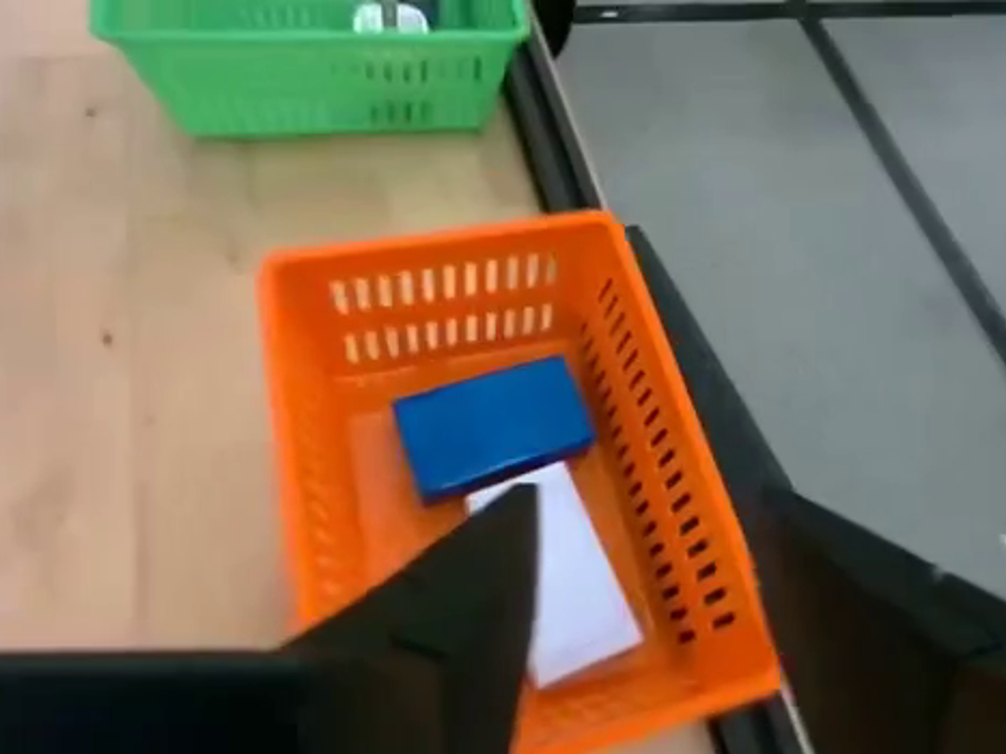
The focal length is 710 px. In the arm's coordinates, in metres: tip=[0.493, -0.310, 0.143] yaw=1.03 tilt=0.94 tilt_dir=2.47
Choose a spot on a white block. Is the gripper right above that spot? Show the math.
White block: pixel (584, 632)
Going straight down, the gripper lands at: (561, 661)
Gap right in the picture ≈ 0.006 m
Gap up in the picture ≈ 0.007 m
Picture right, in the arm's axes = (cos(yaw), sin(yaw)) = (cos(1.03), sin(1.03)) = (0.515, 0.857)
Picture up, in the arm's axes = (-sin(yaw), cos(yaw)) = (-0.857, 0.515)
Move = gap right × picture right + gap up × picture up = 0.006 × (0.515, 0.857) + 0.007 × (-0.857, 0.515) = (-0.003, 0.009) m
Goal = tip + move = (0.493, -0.310) + (-0.003, 0.009) = (0.490, -0.301) m
Length of the move = √((-0.003)² + 0.009²) = 0.009 m
Lined up (within 0.02 m)? 0.009 < 0.02, so yes
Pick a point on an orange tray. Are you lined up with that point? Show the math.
Orange tray: pixel (408, 313)
Going straight down, the gripper lands at: (561, 661)
Gap right in the picture ≈ -0.053 m
Gap up in the picture ≈ 0.099 m
Picture right, in the arm's axes = (cos(yaw), sin(yaw)) = (cos(1.03), sin(1.03)) = (0.515, 0.857)
Picture up, in the arm's axes = (-sin(yaw), cos(yaw)) = (-0.857, 0.515)
Move = gap right × picture right + gap up × picture up = -0.053 × (0.515, 0.857) + 0.099 × (-0.857, 0.515) = (-0.112, 0.006) m
Goal = tip + move = (0.493, -0.310) + (-0.112, 0.006) = (0.381, -0.304) m
Length of the move = √((-0.112)² + 0.006²) = 0.112 m
Lined up (within 0.02 m)? 0.112 ≥ 0.02, so no
